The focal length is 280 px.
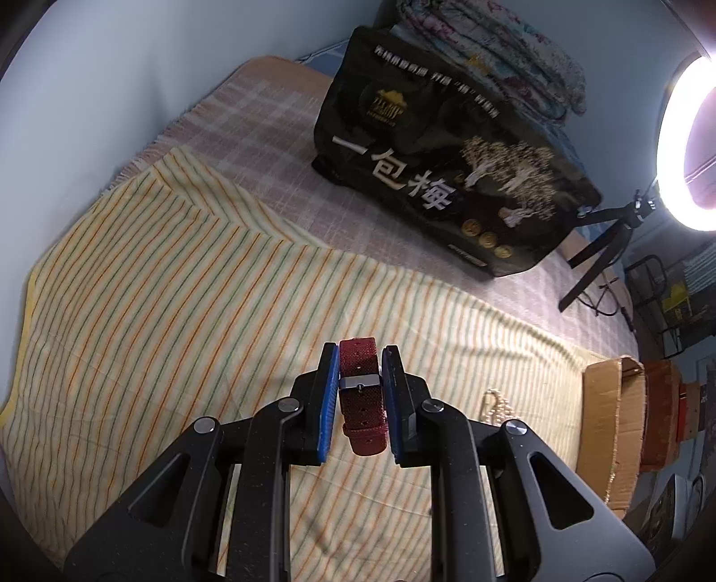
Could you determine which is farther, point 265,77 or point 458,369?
point 265,77

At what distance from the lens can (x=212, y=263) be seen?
17.5 centimetres

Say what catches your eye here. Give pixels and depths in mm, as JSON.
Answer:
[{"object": "black printed bag", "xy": [447, 166], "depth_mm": 197}, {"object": "checked blanket", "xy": [251, 126], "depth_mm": 244}, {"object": "dark red watch strap", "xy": [362, 399], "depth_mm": 112}]

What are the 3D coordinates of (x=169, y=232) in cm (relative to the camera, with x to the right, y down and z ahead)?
(-14.2, -3.7, 17.0)

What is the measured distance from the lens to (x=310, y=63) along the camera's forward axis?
15.13 inches

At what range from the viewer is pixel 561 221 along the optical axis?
188 millimetres

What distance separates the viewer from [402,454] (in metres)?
0.066

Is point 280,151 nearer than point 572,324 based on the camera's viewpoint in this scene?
Yes

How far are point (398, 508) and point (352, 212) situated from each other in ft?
0.810

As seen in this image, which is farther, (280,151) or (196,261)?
(280,151)

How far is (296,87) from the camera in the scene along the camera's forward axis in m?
0.293

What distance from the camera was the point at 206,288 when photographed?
6.58 inches

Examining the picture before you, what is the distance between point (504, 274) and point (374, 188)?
0.159 m

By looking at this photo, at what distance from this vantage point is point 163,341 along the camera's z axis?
0.469ft

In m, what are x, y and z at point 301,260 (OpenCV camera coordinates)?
(-0.041, -0.015, 0.198)

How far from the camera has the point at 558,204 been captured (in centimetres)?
17.9

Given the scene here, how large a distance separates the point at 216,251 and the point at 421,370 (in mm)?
176

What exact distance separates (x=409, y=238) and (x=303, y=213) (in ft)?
0.323
